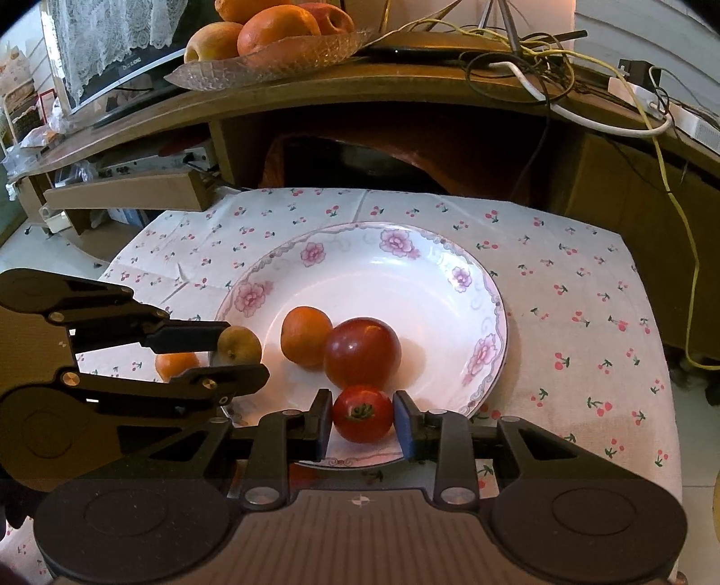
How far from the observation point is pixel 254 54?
22.3cm

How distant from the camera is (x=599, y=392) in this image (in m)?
0.173

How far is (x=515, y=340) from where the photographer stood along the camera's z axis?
0.686 ft

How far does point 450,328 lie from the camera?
0.687 feet

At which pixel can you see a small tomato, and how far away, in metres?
(362,412), 0.133 metres

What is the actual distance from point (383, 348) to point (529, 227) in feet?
0.686

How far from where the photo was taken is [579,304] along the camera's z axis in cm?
21.9

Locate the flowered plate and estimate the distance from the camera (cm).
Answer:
(405, 279), 24.2 cm

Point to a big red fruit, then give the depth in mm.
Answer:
[362, 353], 168 mm

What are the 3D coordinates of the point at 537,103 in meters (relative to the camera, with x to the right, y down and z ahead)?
(0.140, -0.171, 0.201)

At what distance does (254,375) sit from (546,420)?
167 millimetres

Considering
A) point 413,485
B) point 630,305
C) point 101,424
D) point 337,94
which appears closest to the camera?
point 101,424

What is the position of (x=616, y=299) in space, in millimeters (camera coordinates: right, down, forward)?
(208, -14, 217)

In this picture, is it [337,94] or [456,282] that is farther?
[337,94]

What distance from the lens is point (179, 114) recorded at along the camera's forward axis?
28.7 centimetres

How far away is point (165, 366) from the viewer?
0.652 ft

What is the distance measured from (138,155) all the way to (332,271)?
44.4cm

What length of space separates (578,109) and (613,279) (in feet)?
0.510

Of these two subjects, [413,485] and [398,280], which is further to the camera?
[398,280]

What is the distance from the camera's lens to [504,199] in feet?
1.223
